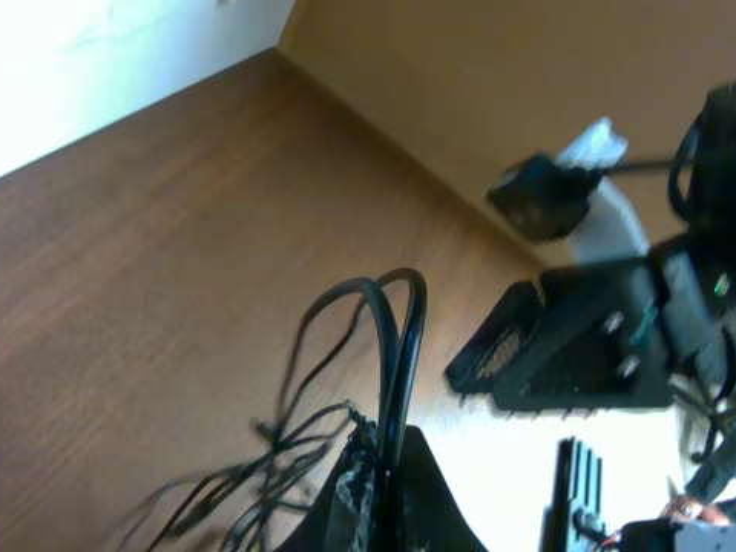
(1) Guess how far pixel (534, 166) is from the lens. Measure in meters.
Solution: Estimated at 0.24 m.
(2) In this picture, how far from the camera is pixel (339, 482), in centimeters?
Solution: Approximately 7 cm.
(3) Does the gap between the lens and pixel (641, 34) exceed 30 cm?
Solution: yes
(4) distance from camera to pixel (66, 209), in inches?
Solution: It's 21 in away.
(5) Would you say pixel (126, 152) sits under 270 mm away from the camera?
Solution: no
